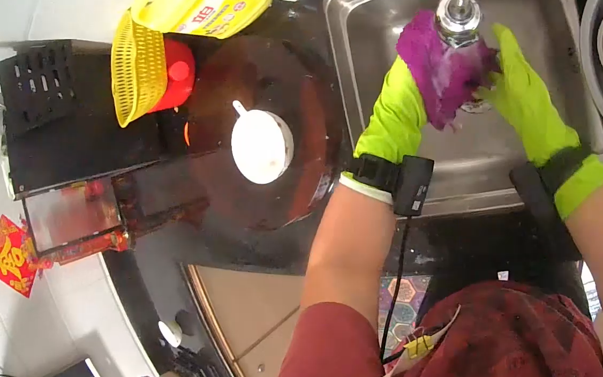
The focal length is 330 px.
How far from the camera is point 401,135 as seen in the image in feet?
1.220

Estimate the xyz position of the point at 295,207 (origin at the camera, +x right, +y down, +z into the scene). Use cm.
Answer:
(-1.1, 3.4, 57.7)

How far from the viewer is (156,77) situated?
0.563 metres

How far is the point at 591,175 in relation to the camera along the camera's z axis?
0.248m

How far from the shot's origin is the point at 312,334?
29.7 cm

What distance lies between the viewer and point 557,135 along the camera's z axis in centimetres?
28.9

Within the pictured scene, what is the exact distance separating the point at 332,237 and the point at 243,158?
0.717 ft

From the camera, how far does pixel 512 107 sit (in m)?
0.336

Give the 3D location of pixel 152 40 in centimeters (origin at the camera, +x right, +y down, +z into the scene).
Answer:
(-30.9, -27.1, 55.5)

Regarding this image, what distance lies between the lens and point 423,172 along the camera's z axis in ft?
1.135

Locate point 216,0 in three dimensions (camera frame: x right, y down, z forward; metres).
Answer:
(-0.152, -0.289, 0.455)

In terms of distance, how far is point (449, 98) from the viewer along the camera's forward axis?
36.3 centimetres

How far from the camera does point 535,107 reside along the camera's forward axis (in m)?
0.299
